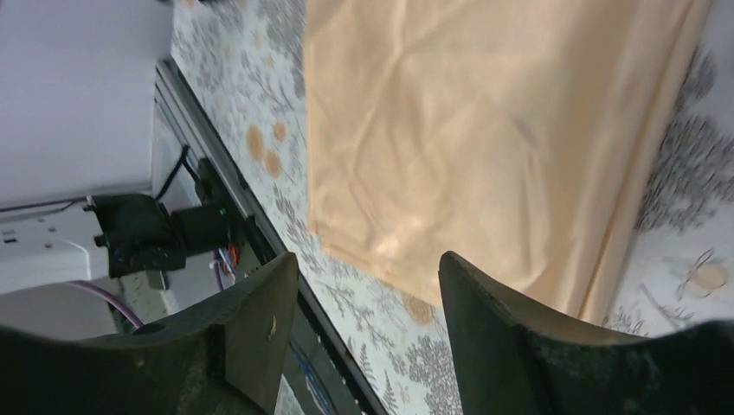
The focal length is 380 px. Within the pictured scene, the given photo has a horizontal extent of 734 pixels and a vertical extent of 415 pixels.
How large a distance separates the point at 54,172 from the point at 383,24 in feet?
2.208

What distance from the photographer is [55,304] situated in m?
1.805

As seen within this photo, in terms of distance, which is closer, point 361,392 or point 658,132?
point 658,132

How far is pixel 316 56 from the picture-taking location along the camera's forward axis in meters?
0.302

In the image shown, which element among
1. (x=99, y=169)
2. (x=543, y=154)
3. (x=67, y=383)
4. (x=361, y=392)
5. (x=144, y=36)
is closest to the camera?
(x=67, y=383)

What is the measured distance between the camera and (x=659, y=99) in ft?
0.503

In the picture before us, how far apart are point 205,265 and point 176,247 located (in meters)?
0.199

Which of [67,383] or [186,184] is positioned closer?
[67,383]

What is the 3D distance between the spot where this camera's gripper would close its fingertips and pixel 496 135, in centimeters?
11.0

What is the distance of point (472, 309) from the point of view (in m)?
0.098

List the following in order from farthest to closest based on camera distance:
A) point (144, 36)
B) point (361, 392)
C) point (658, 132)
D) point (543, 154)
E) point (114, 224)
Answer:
point (144, 36) → point (114, 224) → point (361, 392) → point (543, 154) → point (658, 132)

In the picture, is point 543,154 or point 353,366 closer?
point 543,154

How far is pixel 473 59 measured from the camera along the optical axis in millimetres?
208

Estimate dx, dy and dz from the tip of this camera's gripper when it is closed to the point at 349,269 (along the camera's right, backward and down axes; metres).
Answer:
(-0.018, -0.183, 0.033)

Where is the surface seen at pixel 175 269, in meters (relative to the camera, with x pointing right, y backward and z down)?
(-0.229, -0.437, 0.068)

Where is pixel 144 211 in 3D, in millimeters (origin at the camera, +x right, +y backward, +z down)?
(-252, -416, -1)

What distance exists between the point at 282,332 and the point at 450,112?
0.165 meters

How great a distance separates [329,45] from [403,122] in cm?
9.5

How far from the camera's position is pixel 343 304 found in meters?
0.351

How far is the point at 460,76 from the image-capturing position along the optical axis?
0.216 m

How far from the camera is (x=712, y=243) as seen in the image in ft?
0.494

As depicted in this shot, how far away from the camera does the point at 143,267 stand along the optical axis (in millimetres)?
410

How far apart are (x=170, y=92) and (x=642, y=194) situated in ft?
2.037

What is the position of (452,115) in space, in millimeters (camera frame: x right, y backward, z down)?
(49, -225, -58)

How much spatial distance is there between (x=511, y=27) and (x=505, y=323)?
170mm

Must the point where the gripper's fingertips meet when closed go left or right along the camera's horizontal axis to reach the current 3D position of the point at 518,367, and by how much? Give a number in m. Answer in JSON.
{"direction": "right", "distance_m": 0.028}

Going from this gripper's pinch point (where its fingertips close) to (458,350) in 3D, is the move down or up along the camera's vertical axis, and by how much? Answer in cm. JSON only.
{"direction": "down", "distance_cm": 2.5}
